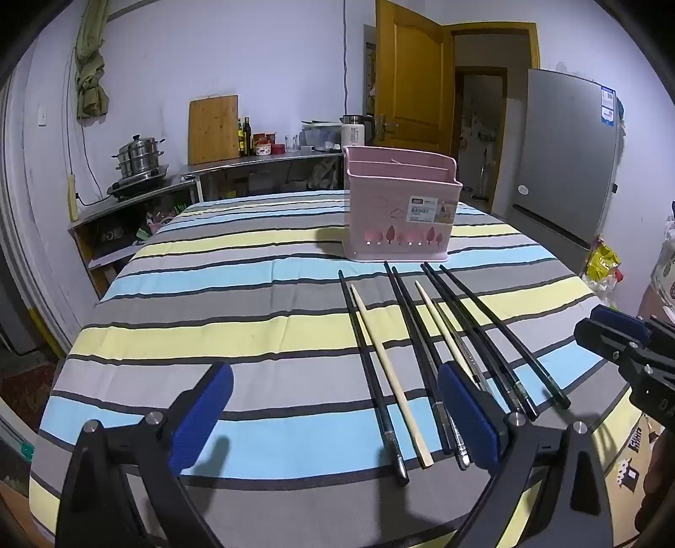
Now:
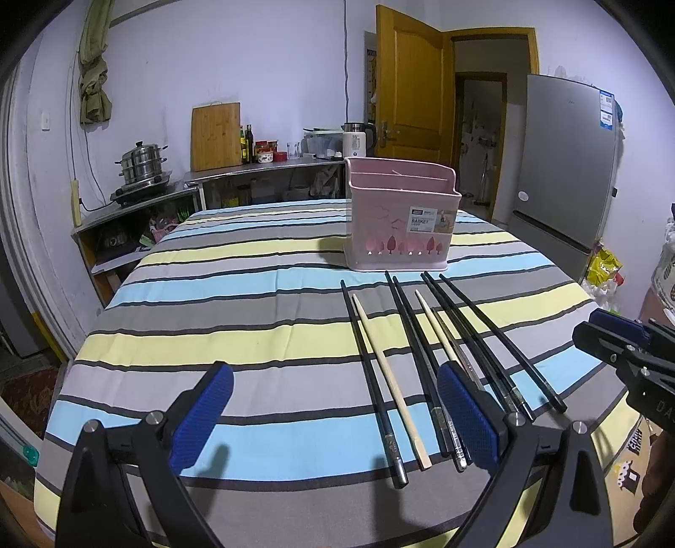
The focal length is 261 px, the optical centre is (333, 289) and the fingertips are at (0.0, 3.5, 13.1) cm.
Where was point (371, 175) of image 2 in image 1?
[370, 163]
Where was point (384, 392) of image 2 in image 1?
[384, 386]
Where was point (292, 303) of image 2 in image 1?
[289, 294]
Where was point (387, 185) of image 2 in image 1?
[386, 174]
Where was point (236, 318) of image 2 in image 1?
[230, 309]
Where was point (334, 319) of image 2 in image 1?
[332, 310]
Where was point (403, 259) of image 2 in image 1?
[403, 249]
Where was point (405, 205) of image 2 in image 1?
[405, 194]
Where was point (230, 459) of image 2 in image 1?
[231, 451]
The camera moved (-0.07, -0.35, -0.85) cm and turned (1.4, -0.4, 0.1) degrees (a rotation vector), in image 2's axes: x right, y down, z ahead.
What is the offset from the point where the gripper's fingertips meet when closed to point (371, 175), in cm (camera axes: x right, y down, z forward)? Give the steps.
In image 1: (370, 163)
Lens distortion: small
With the camera's turn undone = (370, 163) rotated by (-1.4, 0.4, -0.1) degrees = (371, 171)
Parallax in y = 171 - 175 = -4 px, too small to triangulate
Depth by eye: about 31.2 cm
Right of the camera: about 4.8 cm
Down from the camera: about -14.9 cm
Offset = (right, down, depth) - fingertips = (4.8, -14.9, 31.2) - (0.0, 3.5, 13.1) = (4.8, -18.4, 18.1) cm
Between the fingers? no
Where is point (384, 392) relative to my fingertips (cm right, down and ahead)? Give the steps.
In image 1: (384, 386)
Lens distortion: small
With the camera's turn undone = (384, 386) rotated by (-1.4, 0.4, -0.1) degrees = (387, 393)
Parallax in x = 387 - 384 = 3 px, too small to triangulate
Depth by eye: about 18.8 cm
Right of the camera: about 4.0 cm
Down from the camera: about 8.0 cm
Offset = (right, down, depth) - fingertips = (4.0, 8.0, 18.8) - (0.0, 3.5, 13.1) = (4.0, 4.5, 5.7) cm
Between the fingers? no
